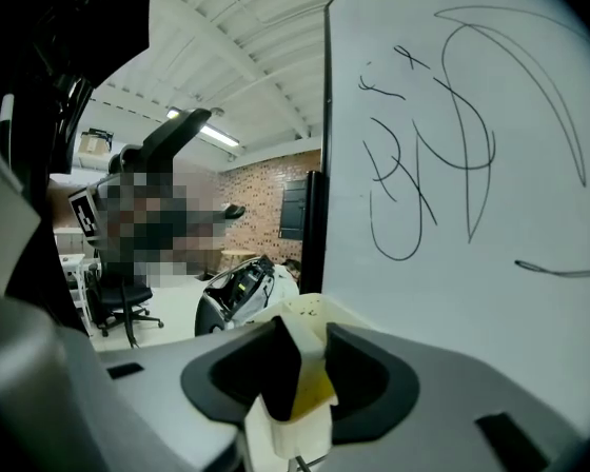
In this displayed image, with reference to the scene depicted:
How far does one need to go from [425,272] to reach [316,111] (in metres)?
2.770

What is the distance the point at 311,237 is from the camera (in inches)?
8.32

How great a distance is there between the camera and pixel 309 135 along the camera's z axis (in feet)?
8.357

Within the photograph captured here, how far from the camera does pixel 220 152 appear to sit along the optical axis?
3.240 m

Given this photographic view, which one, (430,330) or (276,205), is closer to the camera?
(430,330)

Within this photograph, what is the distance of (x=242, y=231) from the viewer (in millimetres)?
3163

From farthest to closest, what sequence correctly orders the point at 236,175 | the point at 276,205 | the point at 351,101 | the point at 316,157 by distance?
the point at 236,175
the point at 276,205
the point at 316,157
the point at 351,101

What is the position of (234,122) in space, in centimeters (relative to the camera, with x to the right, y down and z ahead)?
(-105.1, -195.4, 234.5)

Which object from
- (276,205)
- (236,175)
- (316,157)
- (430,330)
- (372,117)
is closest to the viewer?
(430,330)

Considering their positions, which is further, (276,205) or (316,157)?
(276,205)

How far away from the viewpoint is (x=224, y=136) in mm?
2143

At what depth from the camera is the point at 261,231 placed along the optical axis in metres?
2.920

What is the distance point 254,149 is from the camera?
3133 mm

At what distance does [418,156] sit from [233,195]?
3.690m

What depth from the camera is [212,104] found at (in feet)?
5.997

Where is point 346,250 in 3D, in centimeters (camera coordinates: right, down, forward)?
(5.4, 1.5, 16.2)

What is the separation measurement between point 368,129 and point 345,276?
155 millimetres

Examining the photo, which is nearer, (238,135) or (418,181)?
(418,181)

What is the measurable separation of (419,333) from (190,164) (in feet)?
13.190

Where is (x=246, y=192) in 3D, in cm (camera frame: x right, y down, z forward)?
(-101.4, -90.8, 318.2)

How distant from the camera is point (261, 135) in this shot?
279.2 centimetres

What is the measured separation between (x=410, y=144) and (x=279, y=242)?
263.7 cm

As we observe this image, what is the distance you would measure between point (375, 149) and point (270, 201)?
283.9 cm
